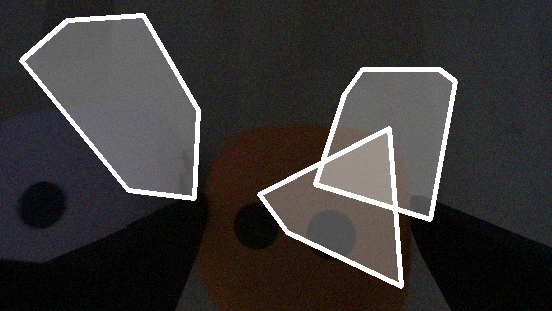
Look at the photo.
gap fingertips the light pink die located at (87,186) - 3.1 inches
